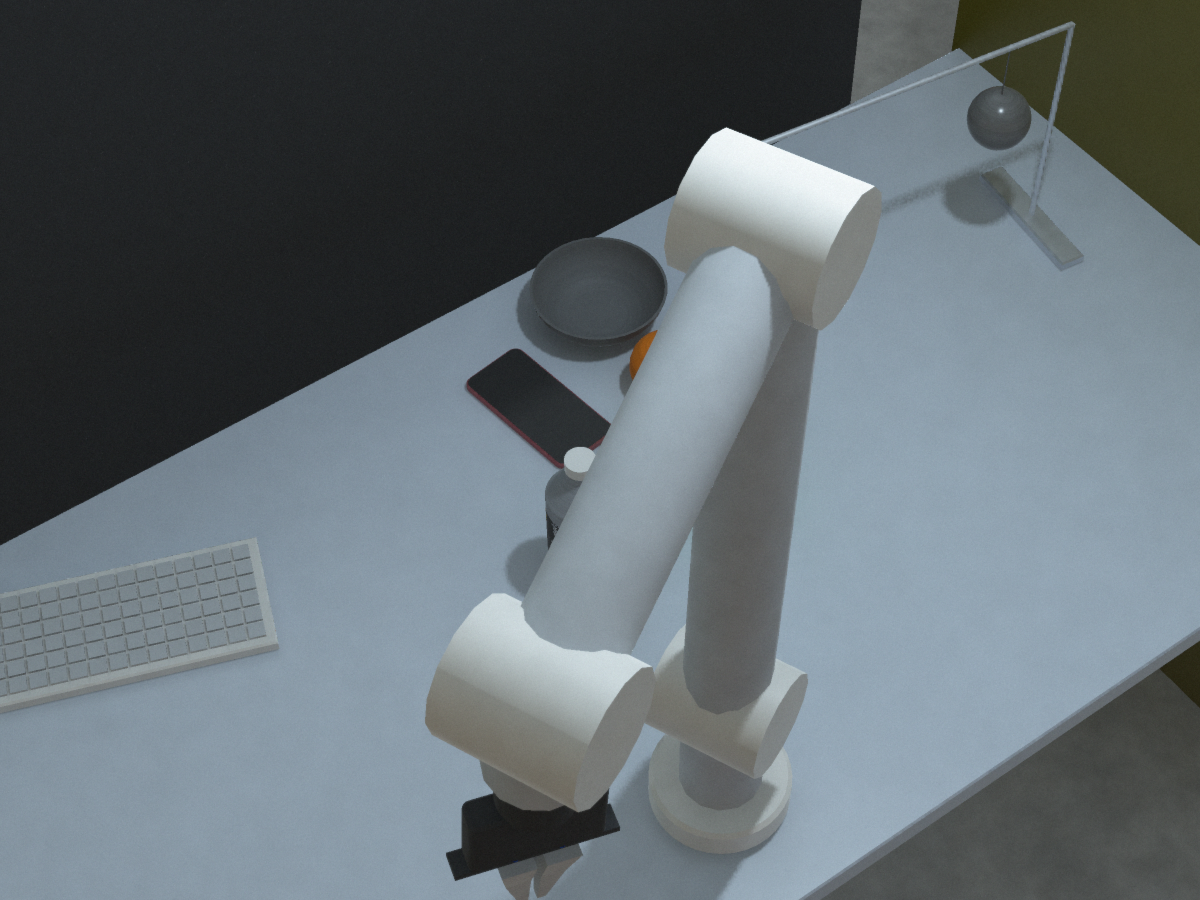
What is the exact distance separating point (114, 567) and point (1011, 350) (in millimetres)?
964

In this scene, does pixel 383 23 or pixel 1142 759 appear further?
pixel 1142 759

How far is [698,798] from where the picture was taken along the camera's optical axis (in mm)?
1854

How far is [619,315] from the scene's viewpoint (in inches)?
89.02

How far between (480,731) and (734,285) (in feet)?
1.048

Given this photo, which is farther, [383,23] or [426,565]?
[383,23]

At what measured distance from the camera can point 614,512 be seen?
50.43 inches

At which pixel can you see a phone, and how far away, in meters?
(537,406), 2.179 meters

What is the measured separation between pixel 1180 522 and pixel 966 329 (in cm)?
31.9

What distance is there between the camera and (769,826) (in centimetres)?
185.8

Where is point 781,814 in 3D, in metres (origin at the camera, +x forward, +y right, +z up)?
(1.868, 0.163, -0.327)

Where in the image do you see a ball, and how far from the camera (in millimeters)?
(999,118), 2142 millimeters

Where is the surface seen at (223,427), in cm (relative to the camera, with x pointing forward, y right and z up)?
(249.7, -45.2, 2.7)

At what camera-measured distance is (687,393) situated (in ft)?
4.245

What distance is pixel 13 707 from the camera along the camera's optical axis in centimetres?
196.6

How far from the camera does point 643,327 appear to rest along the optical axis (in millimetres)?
2196

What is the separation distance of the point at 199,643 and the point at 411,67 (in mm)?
691

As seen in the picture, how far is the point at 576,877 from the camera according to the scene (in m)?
1.858

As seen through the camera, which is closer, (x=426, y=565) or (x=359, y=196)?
(x=426, y=565)
